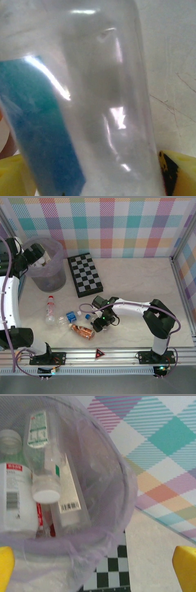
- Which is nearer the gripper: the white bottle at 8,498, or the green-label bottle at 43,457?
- the white bottle
